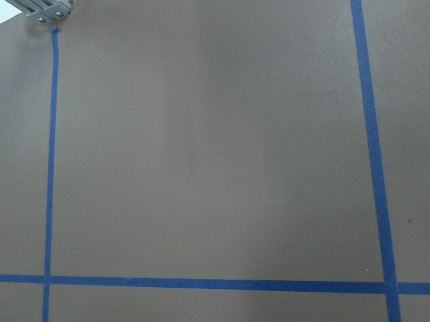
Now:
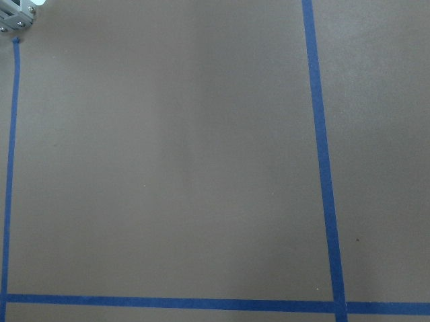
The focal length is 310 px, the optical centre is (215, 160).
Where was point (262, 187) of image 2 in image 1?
[308, 168]
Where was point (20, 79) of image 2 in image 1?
[59, 68]
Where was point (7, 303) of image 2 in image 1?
[51, 285]
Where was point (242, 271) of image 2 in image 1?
[288, 252]
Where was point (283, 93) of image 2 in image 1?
[328, 73]
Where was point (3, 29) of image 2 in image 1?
[41, 19]
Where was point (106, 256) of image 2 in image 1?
[149, 239]
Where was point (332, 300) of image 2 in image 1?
[382, 280]
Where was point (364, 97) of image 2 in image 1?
[415, 75]
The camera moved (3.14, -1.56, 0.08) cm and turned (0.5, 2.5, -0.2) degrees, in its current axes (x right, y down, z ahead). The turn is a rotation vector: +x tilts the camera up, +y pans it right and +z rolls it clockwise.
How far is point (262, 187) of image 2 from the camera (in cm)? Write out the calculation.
Same point in image 1: (308, 168)
Lens distortion: small
Corrected for the turn = (308, 168) rotated by (-0.5, -2.5, 0.2) degrees = (293, 171)
Shift in x = 293 − 262 = 31 px
Pixels from centre = 293 − 215 = 78 px
Depth = (focal length × move right − pixels from centre × move ahead) ÷ shift = (310 × 3.14 − 78 × 0.08) ÷ 31 = (973.4 − 6.24) ÷ 31 = 967.16 ÷ 31 = 31.2 cm
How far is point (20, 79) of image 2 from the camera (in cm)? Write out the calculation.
Same point in image 1: (59, 68)
Lens distortion: small
Corrected for the turn = (59, 68) rotated by (-0.5, -2.5, 0.2) degrees = (42, 68)
Shift in x = 42 − 20 = 22 px
Pixels from centre = 42 − 215 = -173 px
Depth = (focal length × move right − pixels from centre × move ahead) ÷ shift = (310 × 3.14 − (-173) × 0.08) ÷ 22 = (973.4 − (-13.84)) ÷ 22 = 987.24 ÷ 22 = 44.9 cm
